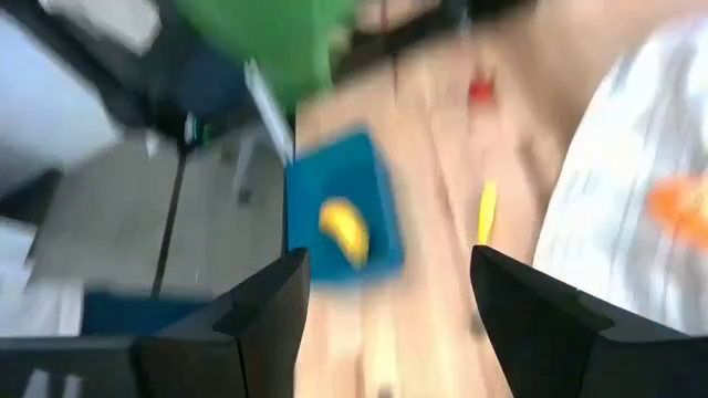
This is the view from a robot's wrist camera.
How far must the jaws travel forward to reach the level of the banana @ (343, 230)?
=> 30.3cm
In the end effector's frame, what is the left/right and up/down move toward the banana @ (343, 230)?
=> left 3.3cm and down 13.6cm
